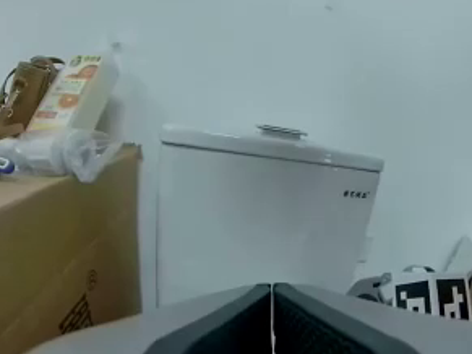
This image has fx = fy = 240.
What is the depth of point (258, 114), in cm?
54.4
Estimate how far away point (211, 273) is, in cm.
36.7
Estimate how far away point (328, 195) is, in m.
0.373
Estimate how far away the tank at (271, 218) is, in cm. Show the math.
Real span ≈ 33.8 cm
Endpoints: (158, 214), (369, 222)
Apparent span = √((369 − 158)² + (222 − 214)²) = 211 px
Depth = focal length × real span ÷ apparent span = 240 × 33.8 ÷ 211 = 38.4 cm
